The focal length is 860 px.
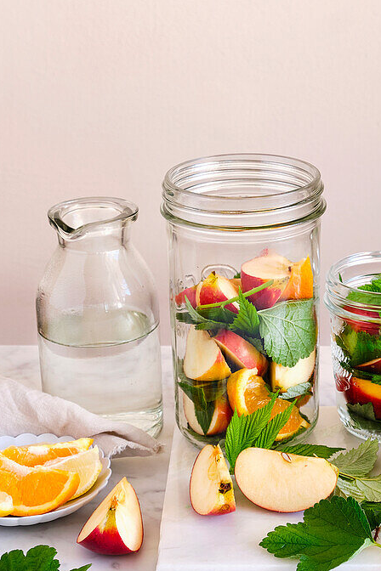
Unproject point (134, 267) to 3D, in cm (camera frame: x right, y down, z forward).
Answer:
(-6, -2, 90)

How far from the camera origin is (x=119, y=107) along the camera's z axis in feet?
5.31

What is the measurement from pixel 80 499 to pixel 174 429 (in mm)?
173

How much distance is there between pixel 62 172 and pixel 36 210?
0.31 feet

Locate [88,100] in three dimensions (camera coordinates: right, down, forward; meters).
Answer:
(-0.19, -0.35, 1.62)

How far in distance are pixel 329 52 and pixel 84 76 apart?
0.46m

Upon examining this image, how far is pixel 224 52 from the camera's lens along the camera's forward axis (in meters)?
1.58

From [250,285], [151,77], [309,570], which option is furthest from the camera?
[151,77]

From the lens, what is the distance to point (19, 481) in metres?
0.78

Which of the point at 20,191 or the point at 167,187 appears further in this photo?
the point at 20,191

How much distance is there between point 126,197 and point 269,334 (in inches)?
35.8

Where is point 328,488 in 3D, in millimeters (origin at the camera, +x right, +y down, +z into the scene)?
(118, 173, 734)

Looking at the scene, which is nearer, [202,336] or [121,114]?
[202,336]

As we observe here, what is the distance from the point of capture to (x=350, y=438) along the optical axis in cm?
88

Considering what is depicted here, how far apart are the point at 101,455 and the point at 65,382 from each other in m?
0.11

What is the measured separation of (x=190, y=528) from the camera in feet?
2.44

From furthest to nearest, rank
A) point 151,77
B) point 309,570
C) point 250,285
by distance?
point 151,77
point 250,285
point 309,570

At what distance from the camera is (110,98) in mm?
1614

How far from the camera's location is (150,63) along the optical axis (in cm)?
159

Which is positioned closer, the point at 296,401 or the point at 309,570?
the point at 309,570

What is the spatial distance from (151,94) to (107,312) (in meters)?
0.83

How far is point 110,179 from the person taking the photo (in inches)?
65.2

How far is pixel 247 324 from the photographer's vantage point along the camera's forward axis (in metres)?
0.79
